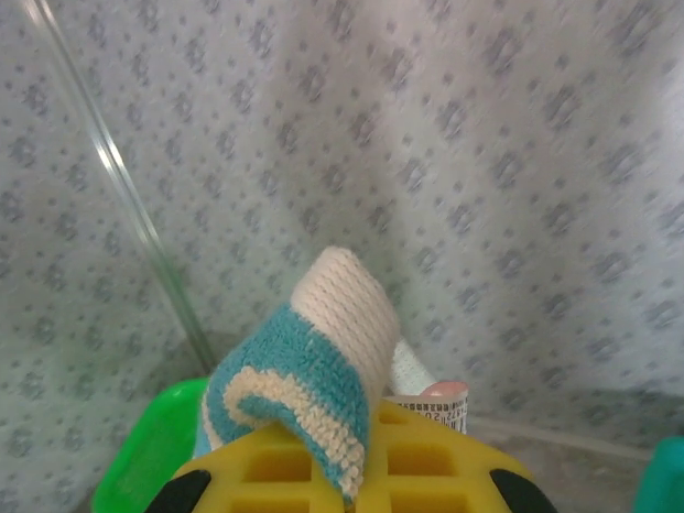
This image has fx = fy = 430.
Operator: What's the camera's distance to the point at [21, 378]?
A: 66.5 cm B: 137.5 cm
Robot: A
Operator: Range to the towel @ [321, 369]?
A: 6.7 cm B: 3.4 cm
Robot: A
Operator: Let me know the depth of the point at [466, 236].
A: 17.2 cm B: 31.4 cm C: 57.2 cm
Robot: C
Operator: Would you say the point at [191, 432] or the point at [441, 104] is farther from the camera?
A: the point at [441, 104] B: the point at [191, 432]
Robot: B
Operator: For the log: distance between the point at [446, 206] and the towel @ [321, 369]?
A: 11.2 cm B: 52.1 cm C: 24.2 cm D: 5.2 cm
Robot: B
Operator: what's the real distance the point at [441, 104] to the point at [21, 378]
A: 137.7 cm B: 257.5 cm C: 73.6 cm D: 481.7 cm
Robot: C
